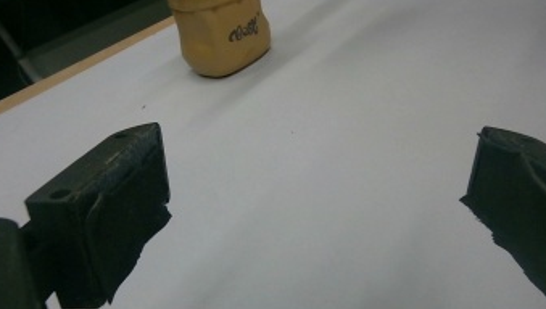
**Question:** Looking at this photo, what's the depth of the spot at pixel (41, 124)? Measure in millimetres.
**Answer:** 326 millimetres.

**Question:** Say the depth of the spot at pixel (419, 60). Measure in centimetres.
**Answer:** 27.3 centimetres.

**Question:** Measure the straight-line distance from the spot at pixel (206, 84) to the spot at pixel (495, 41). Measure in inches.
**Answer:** That's roughly 9.6 inches.

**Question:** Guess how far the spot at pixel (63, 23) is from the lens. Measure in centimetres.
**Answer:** I'd say 152.7 centimetres.

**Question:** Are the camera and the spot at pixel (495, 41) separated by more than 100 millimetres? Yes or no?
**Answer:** Yes.

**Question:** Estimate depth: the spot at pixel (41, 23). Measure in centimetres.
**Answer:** Somewhere near 147.1 centimetres.

